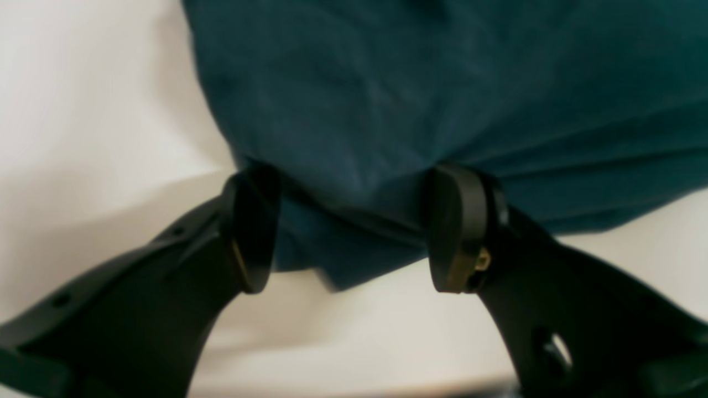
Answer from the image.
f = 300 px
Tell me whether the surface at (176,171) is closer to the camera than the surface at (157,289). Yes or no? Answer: no
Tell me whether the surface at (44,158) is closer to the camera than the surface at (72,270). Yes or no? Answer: yes
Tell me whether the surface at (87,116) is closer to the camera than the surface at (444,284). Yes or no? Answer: no
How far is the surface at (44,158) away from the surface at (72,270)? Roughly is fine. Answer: About 65 millimetres.
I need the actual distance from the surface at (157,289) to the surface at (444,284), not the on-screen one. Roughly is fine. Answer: Roughly 71 millimetres in a straight line.
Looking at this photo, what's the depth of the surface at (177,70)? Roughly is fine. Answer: That's 111 millimetres.
